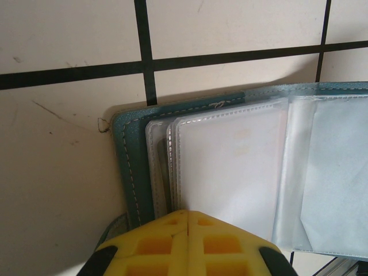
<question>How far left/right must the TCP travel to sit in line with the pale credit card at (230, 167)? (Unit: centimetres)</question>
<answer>right 1.8 cm</answer>
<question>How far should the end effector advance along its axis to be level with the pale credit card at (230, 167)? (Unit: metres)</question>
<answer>0.012 m</answer>
